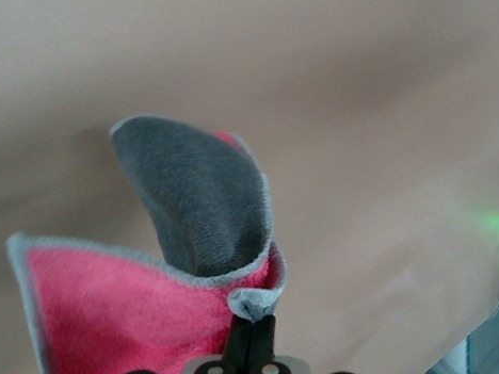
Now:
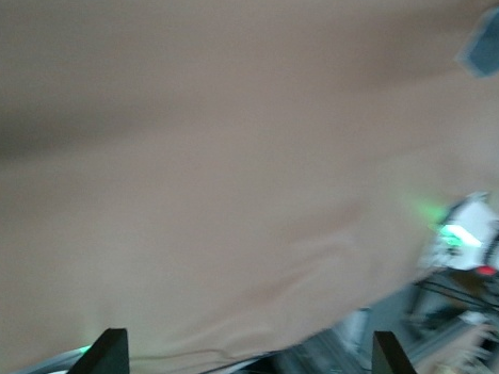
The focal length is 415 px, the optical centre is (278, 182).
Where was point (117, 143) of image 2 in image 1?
hidden
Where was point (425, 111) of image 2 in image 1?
[454, 124]
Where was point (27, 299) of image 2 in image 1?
out of view
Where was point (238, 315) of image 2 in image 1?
out of view
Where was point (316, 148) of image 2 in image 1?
[339, 203]
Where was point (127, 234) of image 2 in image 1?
hidden
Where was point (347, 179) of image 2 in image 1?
[386, 223]
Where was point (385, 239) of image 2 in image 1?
[453, 270]
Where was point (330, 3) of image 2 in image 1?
[303, 54]
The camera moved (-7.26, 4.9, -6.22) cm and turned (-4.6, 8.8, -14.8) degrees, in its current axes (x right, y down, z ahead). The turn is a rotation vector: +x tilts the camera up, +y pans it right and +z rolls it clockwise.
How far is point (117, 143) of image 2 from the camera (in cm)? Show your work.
Match in image 1: hidden, so can't triangulate
Estimated depth: about 50.5 cm
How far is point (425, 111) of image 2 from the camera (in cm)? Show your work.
Match in image 1: (454, 124)
Lens distortion: small
Corrected for the turn = (454, 124) rotated by (4.6, -8.8, 14.8) degrees = (397, 131)
Shift in x = 397 - 425 = -28 px
Pixels from centre = 397 - 278 = 119 px
Depth = (focal length * move right - pixels from centre * move ahead) / shift = (415 * (-7.26) - 119 * (-6.22)) / (-28) = (-3012.9 - (-740.18)) / (-28) = -2272.72 / (-28) = 81.2 cm
